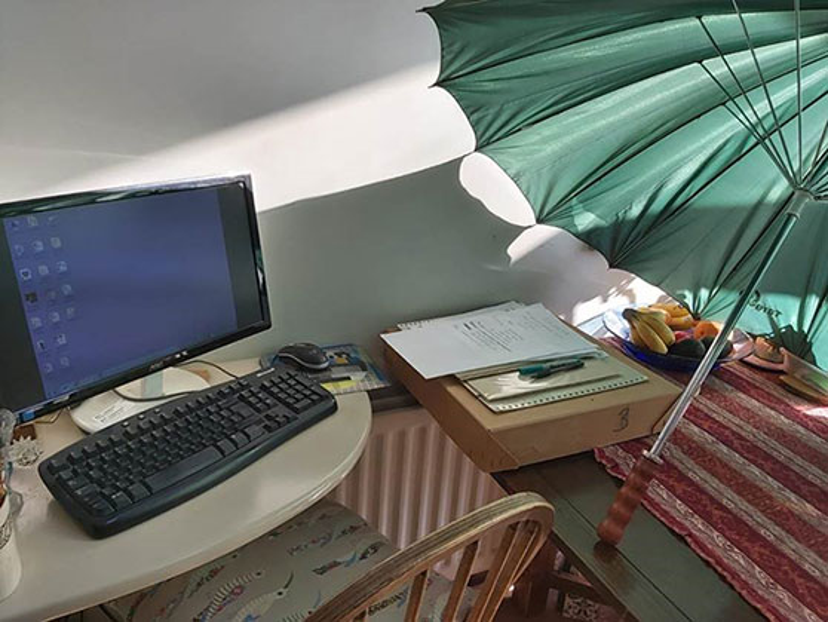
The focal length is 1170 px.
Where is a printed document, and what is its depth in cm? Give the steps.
Location: (488, 342)
Opposite edges: (391, 346), (594, 345)
Apparent size = sqrt((594 - 391)^2 + (346 - 345)^2) = 203 px
Actual size ≈ 33.2 cm
Depth = focal length * actual size / apparent size = 1170 * 33.2 / 203 = 191.3 cm
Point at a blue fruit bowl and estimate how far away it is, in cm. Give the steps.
Location: (672, 359)
Opposite edges: (604, 325), (750, 355)
Apparent size = sqrt((750 - 604)^2 + (355 - 325)^2) = 149 px
Actual size ≈ 26.4 cm
Depth = focal length * actual size / apparent size = 1170 * 26.4 / 149 = 207.3 cm
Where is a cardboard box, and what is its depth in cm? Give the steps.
Location: (542, 419)
Opposite edges: (391, 371), (664, 419)
Apparent size = sqrt((664 - 391)^2 + (419 - 371)^2) = 277 px
Actual size ≈ 41.2 cm
Depth = focal length * actual size / apparent size = 1170 * 41.2 / 277 = 174.0 cm
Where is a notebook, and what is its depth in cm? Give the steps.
Location: (552, 385)
Opposite edges: (472, 392), (646, 376)
Apparent size = sqrt((646 - 472)^2 + (392 - 376)^2) = 175 px
Actual size ≈ 26.6 cm
Depth = focal length * actual size / apparent size = 1170 * 26.6 / 175 = 177.8 cm
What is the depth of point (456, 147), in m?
1.93
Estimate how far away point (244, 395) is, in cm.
170.7
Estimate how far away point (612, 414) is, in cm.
176.2
